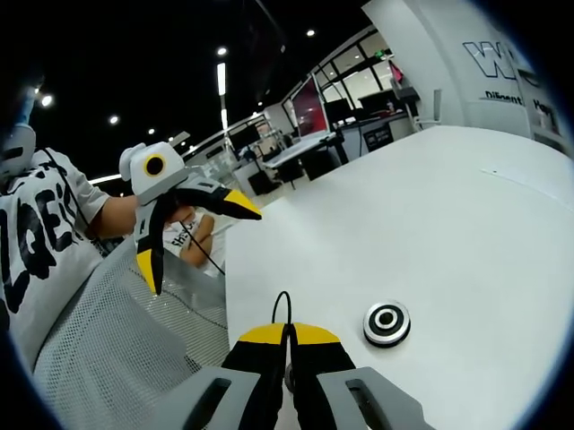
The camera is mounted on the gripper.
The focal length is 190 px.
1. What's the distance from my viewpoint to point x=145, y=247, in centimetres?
15.1 cm
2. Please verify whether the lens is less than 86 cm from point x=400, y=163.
Yes
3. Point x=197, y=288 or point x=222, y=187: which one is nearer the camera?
Point x=222, y=187
